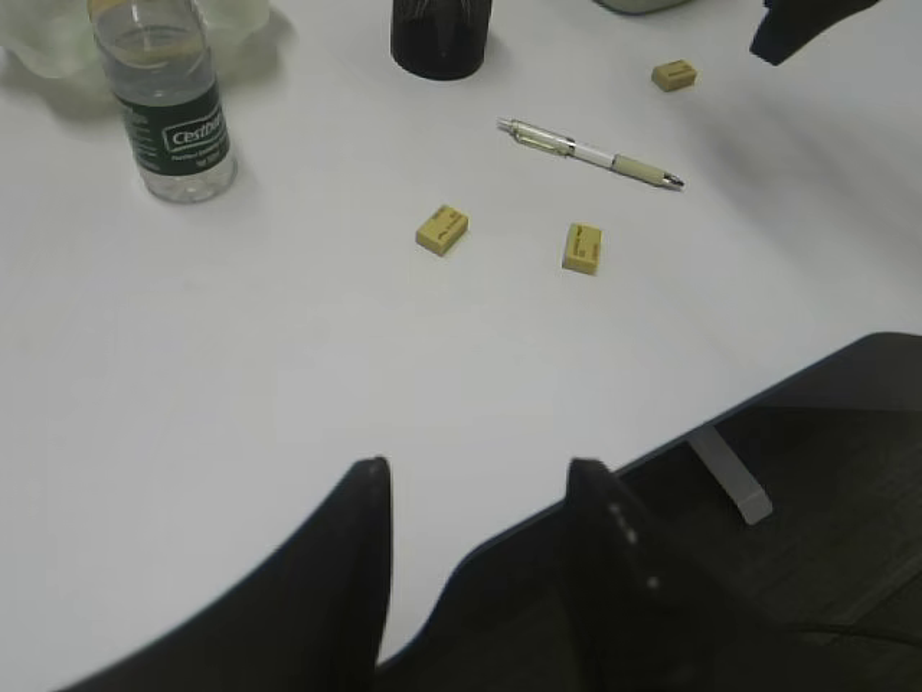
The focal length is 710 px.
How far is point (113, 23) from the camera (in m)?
0.373
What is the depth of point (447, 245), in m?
0.455
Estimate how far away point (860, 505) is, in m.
1.153
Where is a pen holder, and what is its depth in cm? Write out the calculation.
Location: (437, 35)
Edges: (392, 40), (486, 40)
Apparent span = 486 − 392 = 94 px
Physical span ≈ 7.4 cm
Distance = focal length × physical span / apparent span = 710 × 7.4 / 94 = 55.9 cm
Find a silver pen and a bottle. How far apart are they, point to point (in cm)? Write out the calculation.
Silver pen: pixel (529, 136), depth ≈ 53.3 cm
Bottle: pixel (151, 42), depth ≈ 37.7 cm
Offset across the image ≈ 21.5 cm
Depth offset = 53.3 − 37.7 = 15.6 cm
Total distance = √(offset across the image² + depth offset²) = √(21.5² + 15.6²) = 26.6 cm
